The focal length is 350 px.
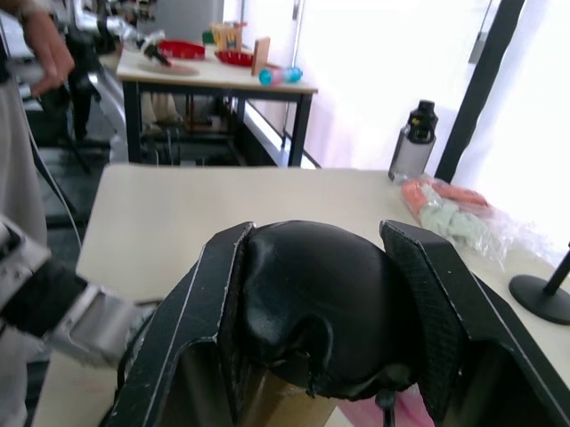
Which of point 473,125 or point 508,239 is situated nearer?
point 508,239

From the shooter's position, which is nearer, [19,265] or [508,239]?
[19,265]

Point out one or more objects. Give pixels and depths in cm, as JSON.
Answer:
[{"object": "handle", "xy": [321, 303], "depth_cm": 6.5}]

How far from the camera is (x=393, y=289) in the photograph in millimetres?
72

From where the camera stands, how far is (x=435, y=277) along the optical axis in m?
0.066

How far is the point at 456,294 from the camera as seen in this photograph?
0.062 metres

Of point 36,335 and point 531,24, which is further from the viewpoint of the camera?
point 531,24

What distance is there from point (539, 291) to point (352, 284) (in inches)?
24.26

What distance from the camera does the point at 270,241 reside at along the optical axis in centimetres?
7.7

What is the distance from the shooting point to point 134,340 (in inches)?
11.30

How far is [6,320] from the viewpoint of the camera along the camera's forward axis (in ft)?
0.890

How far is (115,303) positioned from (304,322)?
29.6 centimetres

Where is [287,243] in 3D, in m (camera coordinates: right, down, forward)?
(0.000, 0.007, 0.076)

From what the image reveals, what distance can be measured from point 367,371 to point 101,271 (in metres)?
0.492

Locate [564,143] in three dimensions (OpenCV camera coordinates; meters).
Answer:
(0.603, -0.143, 0.739)

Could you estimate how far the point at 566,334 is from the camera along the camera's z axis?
49.0 cm

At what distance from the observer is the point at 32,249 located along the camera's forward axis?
28.5 centimetres

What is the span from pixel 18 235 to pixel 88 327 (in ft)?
0.317
